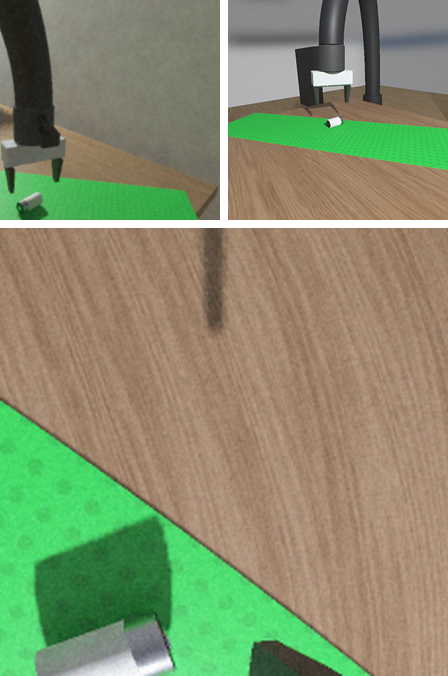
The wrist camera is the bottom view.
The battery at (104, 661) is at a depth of 6 inches.
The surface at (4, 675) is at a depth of 6 inches.
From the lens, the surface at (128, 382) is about 7 inches away.
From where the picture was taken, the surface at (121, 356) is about 7 inches away.
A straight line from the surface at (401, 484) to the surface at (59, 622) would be 6 inches long.
